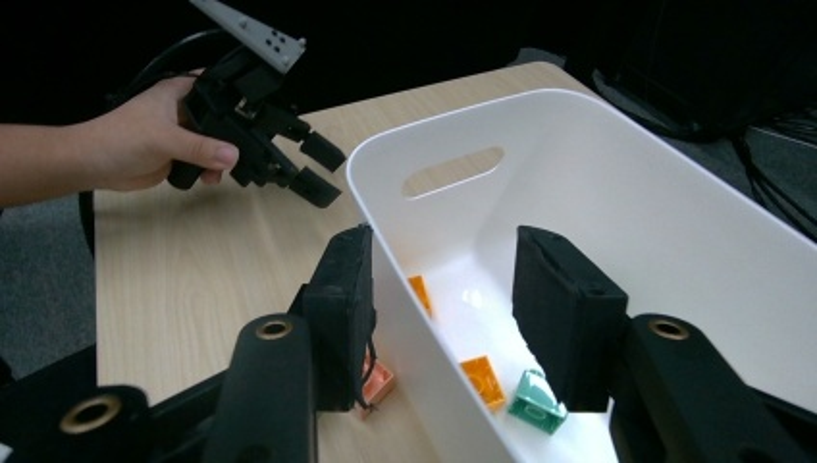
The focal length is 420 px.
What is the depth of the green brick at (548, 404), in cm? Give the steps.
Physical span ≈ 3.4 cm
Edge pixels: (517, 388), (566, 414)
Apparent span = √((566 - 517)² + (414 - 388)²) = 55 px
Distance from the camera = focal length · physical span / apparent span = 420 · 3.4 / 55 = 26.0 cm
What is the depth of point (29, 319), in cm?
96.3
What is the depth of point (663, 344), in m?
0.06
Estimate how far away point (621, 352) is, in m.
0.07
